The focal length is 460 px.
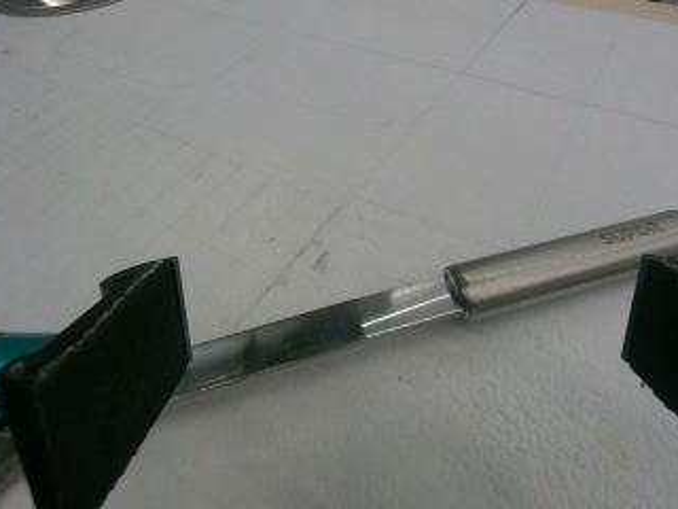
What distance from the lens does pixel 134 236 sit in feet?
0.659

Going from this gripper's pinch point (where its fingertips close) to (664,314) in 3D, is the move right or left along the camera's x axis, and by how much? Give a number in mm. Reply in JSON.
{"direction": "right", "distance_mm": 45}

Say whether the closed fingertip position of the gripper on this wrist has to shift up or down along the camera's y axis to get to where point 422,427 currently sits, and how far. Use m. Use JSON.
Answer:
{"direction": "down", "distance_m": 0.044}

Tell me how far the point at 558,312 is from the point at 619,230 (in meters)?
0.038

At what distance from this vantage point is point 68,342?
62 millimetres

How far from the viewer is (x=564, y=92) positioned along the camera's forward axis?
25.7 cm

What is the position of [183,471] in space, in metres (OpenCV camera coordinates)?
(-0.045, 0.062, 0.132)

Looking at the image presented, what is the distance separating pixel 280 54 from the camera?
0.998ft

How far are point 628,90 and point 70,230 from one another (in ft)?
0.978

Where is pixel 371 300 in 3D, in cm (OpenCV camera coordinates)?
(1.1, 1.5, 15.4)

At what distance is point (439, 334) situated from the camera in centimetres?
16.0

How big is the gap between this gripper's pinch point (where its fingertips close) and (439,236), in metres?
0.086

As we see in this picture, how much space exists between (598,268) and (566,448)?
63 millimetres

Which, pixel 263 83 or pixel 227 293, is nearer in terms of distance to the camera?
pixel 227 293

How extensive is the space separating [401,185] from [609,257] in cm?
9.2

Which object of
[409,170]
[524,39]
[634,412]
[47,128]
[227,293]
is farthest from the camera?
[524,39]

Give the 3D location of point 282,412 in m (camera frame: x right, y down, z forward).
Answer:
(-0.017, 0.049, 0.142)

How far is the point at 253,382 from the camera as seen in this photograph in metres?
0.151

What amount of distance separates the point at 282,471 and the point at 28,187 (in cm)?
19.0

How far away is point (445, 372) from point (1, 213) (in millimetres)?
209

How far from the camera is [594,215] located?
194 mm

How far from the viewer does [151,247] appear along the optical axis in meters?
0.196

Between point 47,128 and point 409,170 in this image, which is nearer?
point 409,170

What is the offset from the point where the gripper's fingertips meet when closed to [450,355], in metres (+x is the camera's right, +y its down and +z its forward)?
(0.025, 0.026, 0.043)

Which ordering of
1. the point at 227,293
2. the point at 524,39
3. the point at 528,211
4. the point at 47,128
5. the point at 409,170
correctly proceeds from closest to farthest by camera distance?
the point at 227,293 → the point at 528,211 → the point at 409,170 → the point at 47,128 → the point at 524,39

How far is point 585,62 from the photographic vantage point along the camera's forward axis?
27.7 cm

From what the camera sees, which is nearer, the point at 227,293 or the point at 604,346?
the point at 604,346
